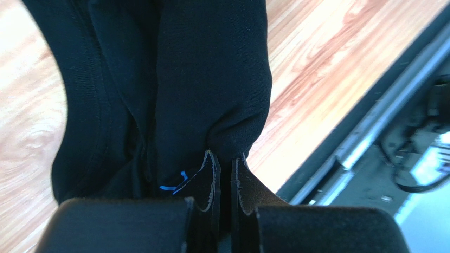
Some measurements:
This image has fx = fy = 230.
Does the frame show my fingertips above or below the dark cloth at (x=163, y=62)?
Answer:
below
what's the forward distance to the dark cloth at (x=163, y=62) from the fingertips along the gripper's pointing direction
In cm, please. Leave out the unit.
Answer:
3.9
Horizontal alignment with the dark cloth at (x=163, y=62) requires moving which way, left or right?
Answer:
left
